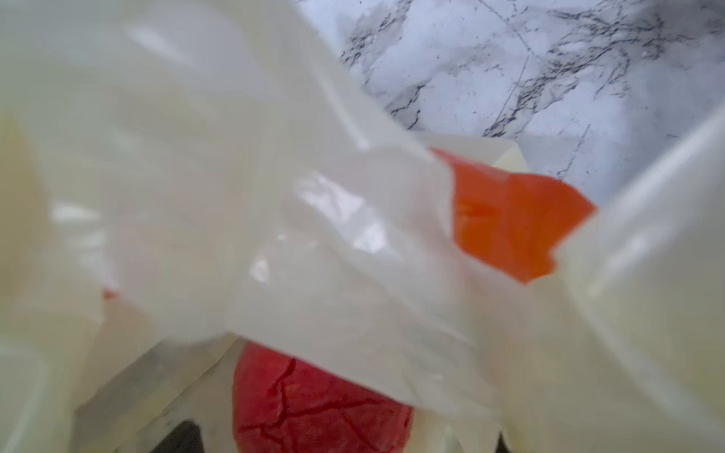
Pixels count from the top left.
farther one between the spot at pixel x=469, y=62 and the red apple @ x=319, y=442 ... The spot at pixel x=469, y=62
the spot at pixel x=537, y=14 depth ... 23.4 centimetres
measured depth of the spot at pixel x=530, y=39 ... 22.8 centimetres
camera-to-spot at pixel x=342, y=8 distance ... 21.7 centimetres
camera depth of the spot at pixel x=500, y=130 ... 20.6 centimetres
